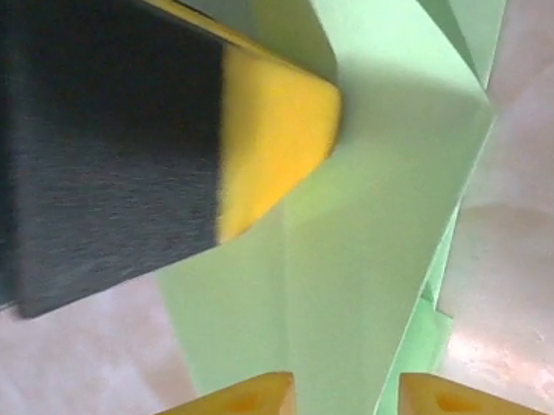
deeper of the surface at (x=391, y=397) and the surface at (x=178, y=31) = surface at (x=391, y=397)
camera range to the surface at (x=221, y=342) (centimetres) = 16.8
depth reading for the surface at (x=22, y=265) (centimetres) = 9.9
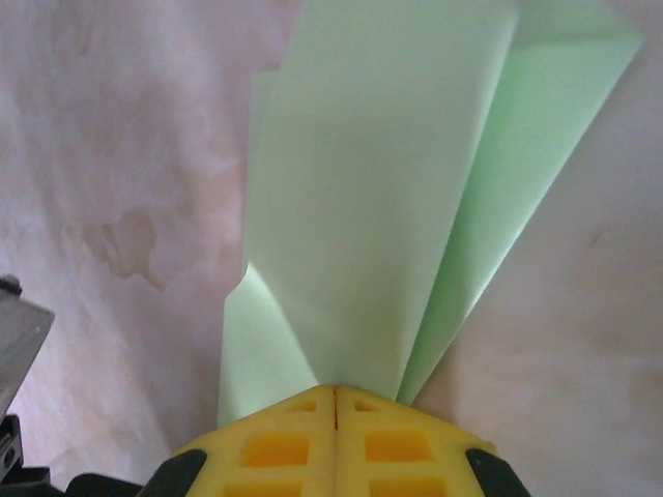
deeper of the surface at (x=571, y=399) and the surface at (x=87, y=182) = surface at (x=87, y=182)
camera range to the surface at (x=373, y=363) (centimetres) = 8.6
depth reading for the surface at (x=391, y=230) (centimetres) = 8.0
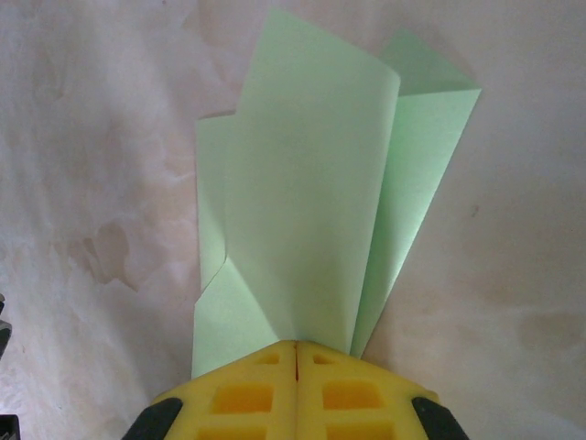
deeper of the surface at (x=450, y=146) and the surface at (x=124, y=53) = surface at (x=124, y=53)
camera range to the surface at (x=429, y=389) (centimetres) = 7.5
depth reading for the surface at (x=92, y=216) (centimetres) = 15.7
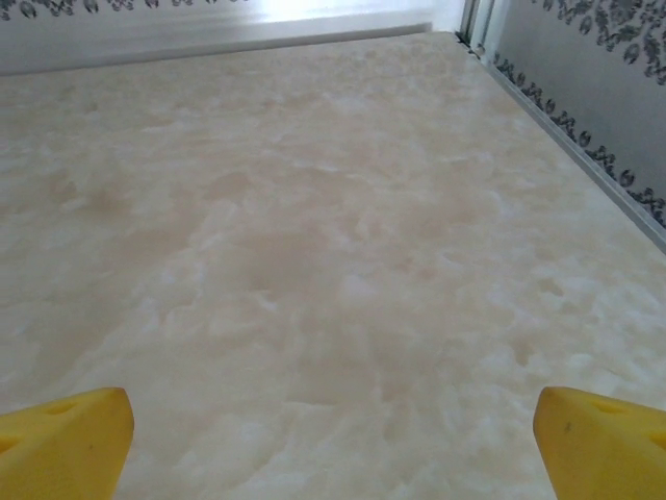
deeper of the surface at (x=204, y=45) and the surface at (x=253, y=194) = surface at (x=204, y=45)
camera range to the surface at (x=133, y=75) (centimetres) = 39.9
depth reading for the surface at (x=306, y=323) (centimetres) = 21.5
